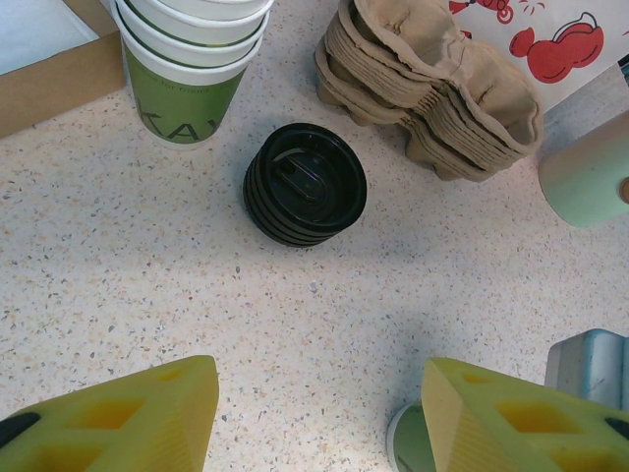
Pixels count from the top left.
<question>Suppose a toy car drives from the white paper near (37, 29) straight to the photo's right side. Does it have to cross the middle of the photo?</question>
<answer>yes</answer>
<question>Which image direction, left or right, takes a centred tool toward the cup near (182, 102)?</question>
<answer>left</answer>
